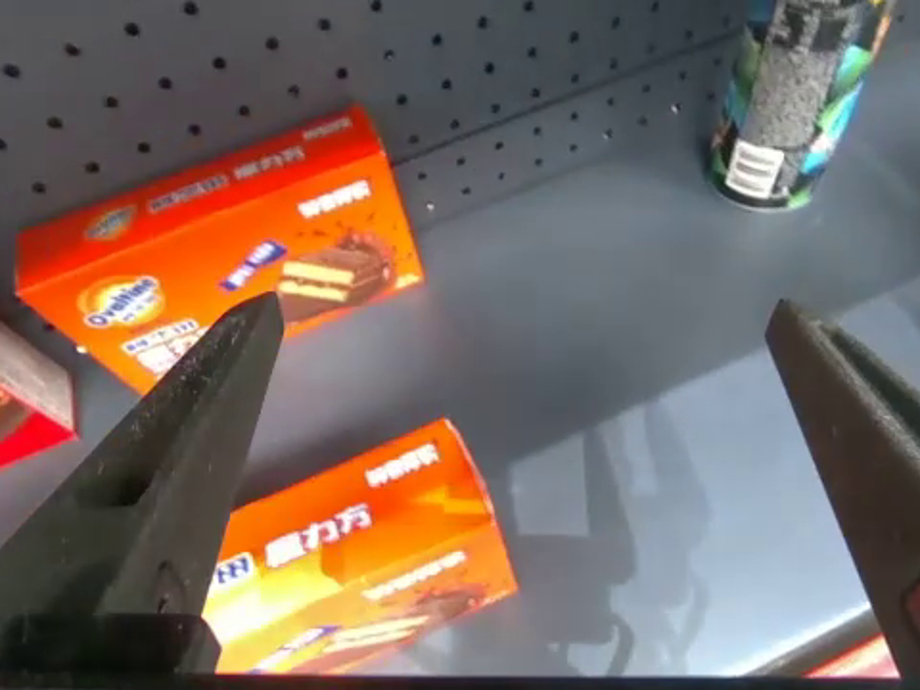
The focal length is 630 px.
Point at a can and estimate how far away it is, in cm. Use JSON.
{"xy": [809, 46], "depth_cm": 28.4}
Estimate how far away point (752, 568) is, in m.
0.268
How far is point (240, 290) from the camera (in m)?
0.320
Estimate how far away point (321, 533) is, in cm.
18.6
